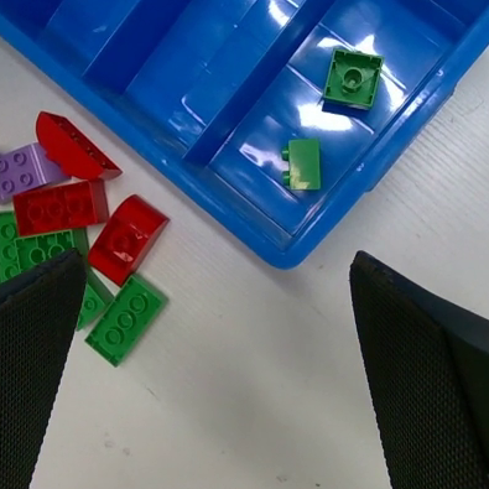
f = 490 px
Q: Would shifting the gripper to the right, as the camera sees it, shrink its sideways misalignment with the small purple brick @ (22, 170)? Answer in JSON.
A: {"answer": "no"}
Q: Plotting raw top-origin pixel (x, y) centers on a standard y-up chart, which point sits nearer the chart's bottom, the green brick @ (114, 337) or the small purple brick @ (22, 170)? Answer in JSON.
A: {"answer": "the small purple brick"}
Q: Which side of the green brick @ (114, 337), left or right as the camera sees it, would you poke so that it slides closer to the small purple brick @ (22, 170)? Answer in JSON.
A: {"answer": "right"}
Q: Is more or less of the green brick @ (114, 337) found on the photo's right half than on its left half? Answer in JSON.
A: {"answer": "less"}
